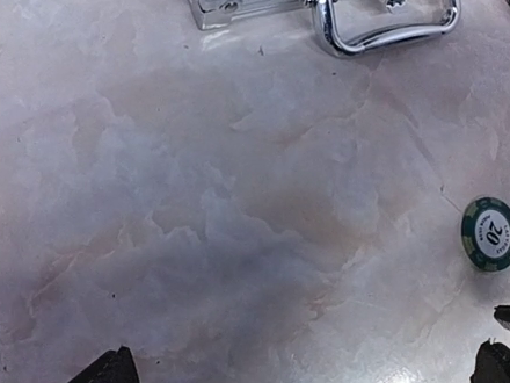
Measured from the camera, the green chip near (489, 230) is 7.8 in away.
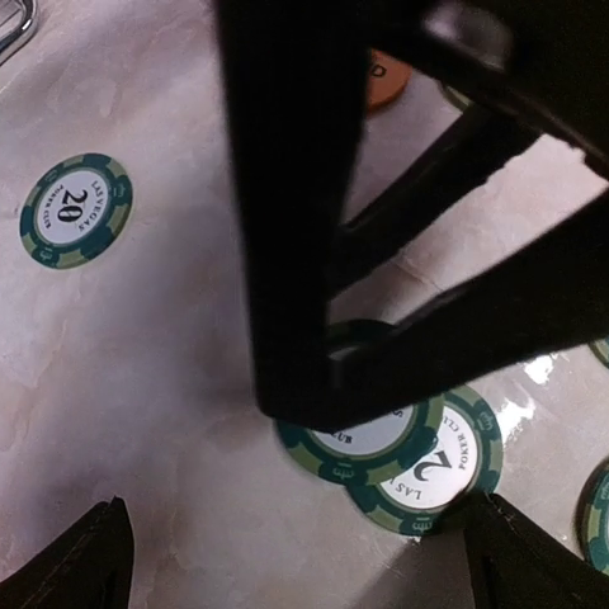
Measured from the camera, the orange disc near (390, 75) is 5.2 in away.
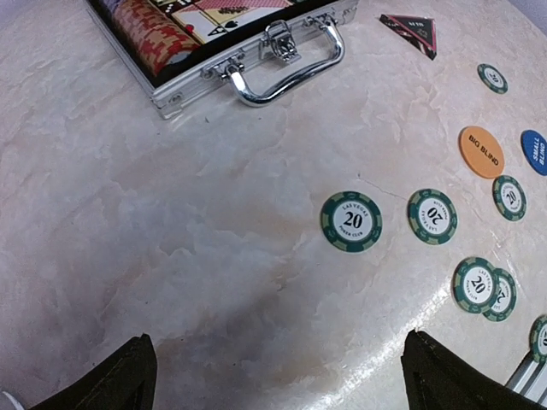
Measured from the camera, the case handle near (304, 74) is 8.4 in away.
